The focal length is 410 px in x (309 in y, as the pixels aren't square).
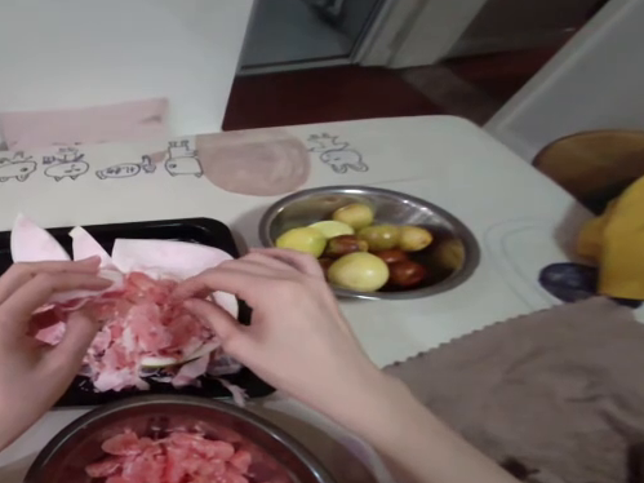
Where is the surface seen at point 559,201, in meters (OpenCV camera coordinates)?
(0.254, -0.051, 0.748)

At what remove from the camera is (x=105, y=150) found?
2.051ft

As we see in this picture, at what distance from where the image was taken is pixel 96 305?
232mm

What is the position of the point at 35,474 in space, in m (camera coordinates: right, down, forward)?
(-0.166, 0.206, 0.199)

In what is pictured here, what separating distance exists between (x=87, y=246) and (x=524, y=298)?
18.30 inches

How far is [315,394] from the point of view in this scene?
9.03 inches

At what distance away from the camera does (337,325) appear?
9.68 inches

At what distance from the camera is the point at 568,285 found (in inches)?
24.62

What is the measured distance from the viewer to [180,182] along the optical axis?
0.605m

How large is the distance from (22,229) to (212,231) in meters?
0.223

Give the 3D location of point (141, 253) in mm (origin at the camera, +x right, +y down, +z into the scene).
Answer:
(-172, 7, 429)

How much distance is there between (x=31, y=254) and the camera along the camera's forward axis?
397 millimetres

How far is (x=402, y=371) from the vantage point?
1.503 feet

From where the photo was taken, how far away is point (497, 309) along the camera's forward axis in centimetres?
56.1
